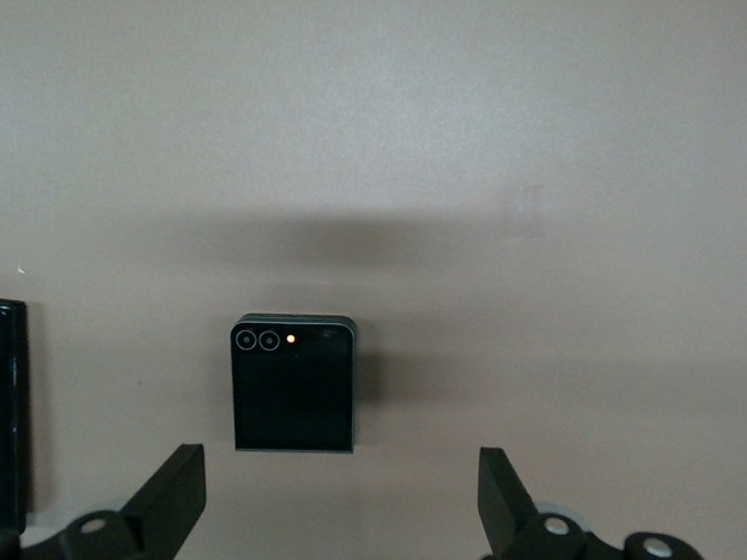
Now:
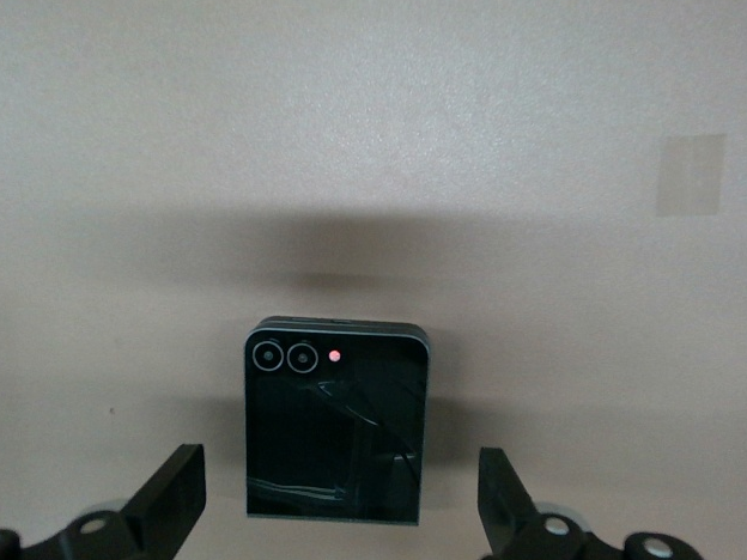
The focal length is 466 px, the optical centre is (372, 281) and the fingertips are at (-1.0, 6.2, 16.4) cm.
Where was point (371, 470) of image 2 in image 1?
[319, 416]
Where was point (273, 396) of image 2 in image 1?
[250, 367]
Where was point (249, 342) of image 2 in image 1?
[233, 331]
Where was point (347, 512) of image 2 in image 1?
[305, 446]
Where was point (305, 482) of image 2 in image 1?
[275, 426]
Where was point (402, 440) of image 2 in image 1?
[338, 394]
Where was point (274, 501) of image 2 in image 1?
[254, 439]
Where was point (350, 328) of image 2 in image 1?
[301, 320]
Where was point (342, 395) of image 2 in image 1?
[296, 365]
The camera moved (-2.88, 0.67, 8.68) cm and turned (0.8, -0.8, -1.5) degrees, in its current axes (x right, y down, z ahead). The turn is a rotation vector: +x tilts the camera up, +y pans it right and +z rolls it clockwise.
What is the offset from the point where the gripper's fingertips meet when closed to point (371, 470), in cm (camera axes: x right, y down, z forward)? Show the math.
In image 1: (319, 416)
Lens distortion: small
With the camera's turn undone = (319, 416) rotated by (-0.8, 0.8, 1.5) degrees = (322, 422)
Shift in x = 322 - 371 = -49 px
Pixels from centre = 322 - 372 = -50 px
Depth = (focal length * move right - pixels from centre * move ahead) / shift = (466 * (-2.88) - (-50) * 8.68) / (-49) = (-1342.08 - (-434)) / (-49) = -908.08 / (-49) = 18.5 cm
Right of the camera = (x - centre x) * depth / focal length = (371 - 372) * 18.5 / 466 = 0.0 cm
Down from the camera = (y - centre y) * depth / focal length = (470 - 281) * 18.5 / 466 = 7.5 cm
Offset = (right, down, depth) - fingertips = (0.0, 7.5, 18.5) - (-1.0, 6.2, 16.4) = (1.0, 1.3, 2.1) cm
Between the fingers? no
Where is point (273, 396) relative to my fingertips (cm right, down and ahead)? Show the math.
In image 1: (250, 367)
Lens distortion: small
With the camera's turn undone = (250, 367) rotated by (-0.8, 0.8, 1.5) degrees = (254, 370)
Shift in y = 370 - 396 = -26 px
Pixels from centre = 370 - 281 = 89 px
Depth = (focal length * move down - pixels from centre * move ahead) / shift = (466 * 0.67 - 89 * 8.68) / (-26) = (312.22 - 772.52) / (-26) = -460.3 / (-26) = 17.7 cm
Right of the camera = (x - centre x) * depth / focal length = (273 - 372) * 17.7 / 466 = -3.8 cm
Down from the camera = (y - centre y) * depth / focal length = (396 - 281) * 17.7 / 466 = 4.4 cm
Offset = (right, down, depth) - fingertips = (-3.8, 4.4, 17.7) - (-1.0, 6.2, 16.4) = (-2.8, -1.8, 1.3) cm
Between the fingers? maybe
